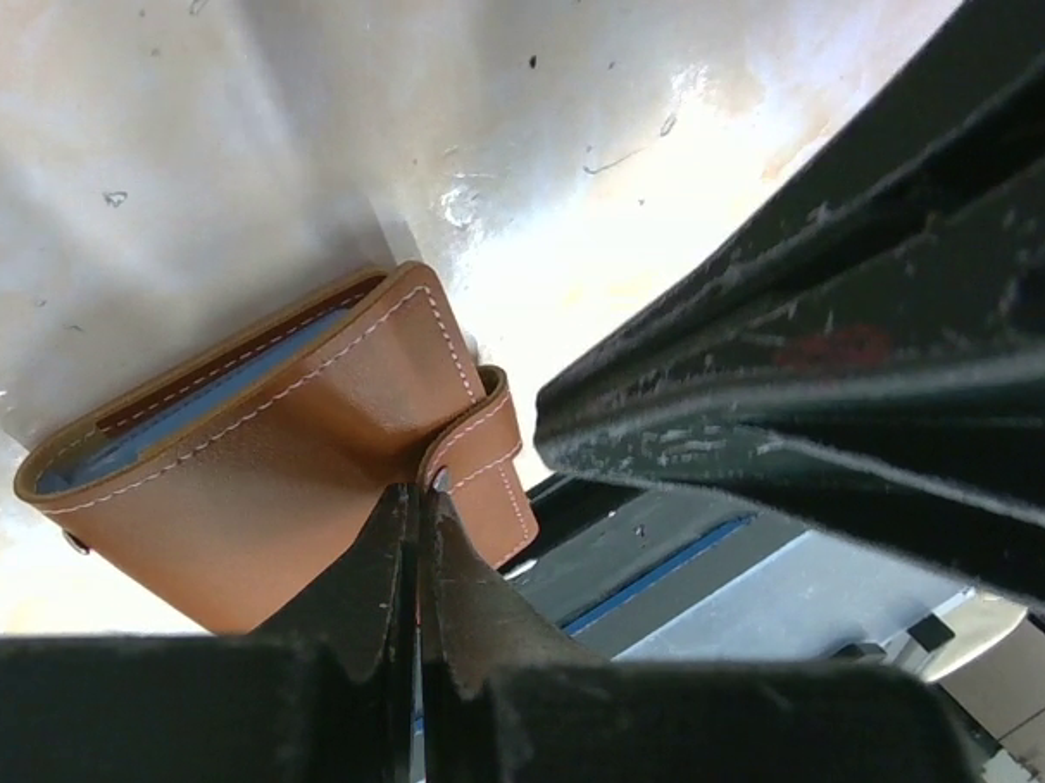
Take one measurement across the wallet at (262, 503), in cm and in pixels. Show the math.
Real span: about 8.3 cm
Opposite edges: (126, 574), (506, 378)
Apparent span = sqrt((506 - 126)^2 + (574 - 378)^2) = 428 px
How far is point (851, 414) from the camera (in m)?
0.087
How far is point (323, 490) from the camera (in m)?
0.145
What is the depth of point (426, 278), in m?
0.127
